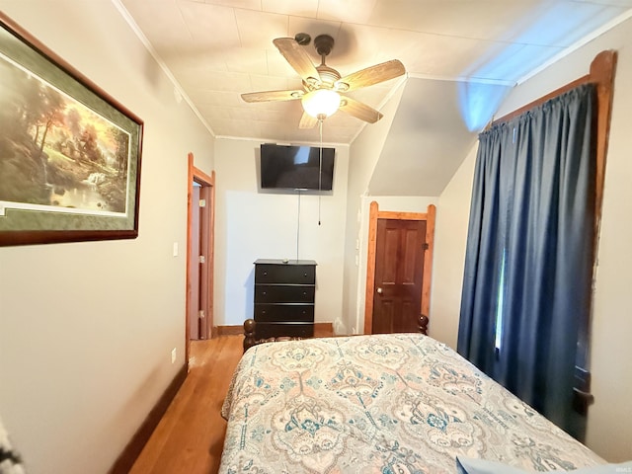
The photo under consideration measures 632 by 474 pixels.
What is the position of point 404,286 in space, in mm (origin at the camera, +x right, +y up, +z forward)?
(1004, -567, 3094)

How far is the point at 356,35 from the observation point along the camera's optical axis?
156 cm

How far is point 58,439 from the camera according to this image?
112 cm

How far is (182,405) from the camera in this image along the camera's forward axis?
88.6 inches

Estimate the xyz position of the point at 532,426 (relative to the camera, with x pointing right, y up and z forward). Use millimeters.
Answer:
(925, -807, 1162)

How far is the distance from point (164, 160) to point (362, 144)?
80.4 inches

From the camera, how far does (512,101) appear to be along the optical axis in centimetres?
207

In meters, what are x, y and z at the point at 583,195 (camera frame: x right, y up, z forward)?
(1.42, 0.22, 1.44)

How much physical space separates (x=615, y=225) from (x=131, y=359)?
2733mm

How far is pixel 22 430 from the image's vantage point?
964 millimetres

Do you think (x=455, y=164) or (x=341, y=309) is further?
(x=341, y=309)

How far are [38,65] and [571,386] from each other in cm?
279

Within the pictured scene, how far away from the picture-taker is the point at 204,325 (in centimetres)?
342

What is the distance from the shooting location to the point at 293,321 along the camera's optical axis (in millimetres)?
3307

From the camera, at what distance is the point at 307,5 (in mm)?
1354

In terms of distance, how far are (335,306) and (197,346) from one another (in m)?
1.83

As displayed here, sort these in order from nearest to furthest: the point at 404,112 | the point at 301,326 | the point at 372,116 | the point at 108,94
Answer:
the point at 108,94, the point at 372,116, the point at 404,112, the point at 301,326

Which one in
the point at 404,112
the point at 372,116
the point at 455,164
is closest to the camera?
the point at 372,116

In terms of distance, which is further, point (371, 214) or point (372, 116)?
point (371, 214)

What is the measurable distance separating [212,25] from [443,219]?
8.39ft

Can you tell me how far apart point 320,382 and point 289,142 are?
293cm

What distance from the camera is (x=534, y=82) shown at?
1883 mm

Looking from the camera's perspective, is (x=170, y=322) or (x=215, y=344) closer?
(x=170, y=322)
